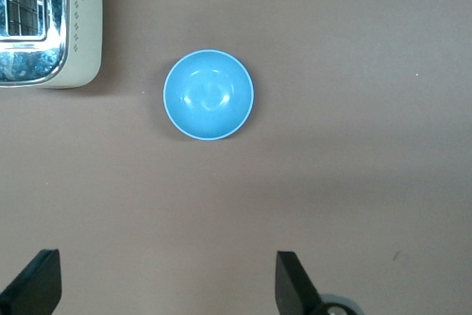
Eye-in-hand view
Question: I need to line up with the blue bowl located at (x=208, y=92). How far sideways in millimetres? Answer in JSON. Positive means right.
Answer: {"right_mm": 37}

Question: How far off is the blue bowl from whoever took this picture in millimetres? Answer in JSON.
Answer: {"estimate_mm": 578}

Question: To have my jaws aim straight at the blue bowl, which way in my camera view: up or down? Answer in JSON.
Answer: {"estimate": "up"}

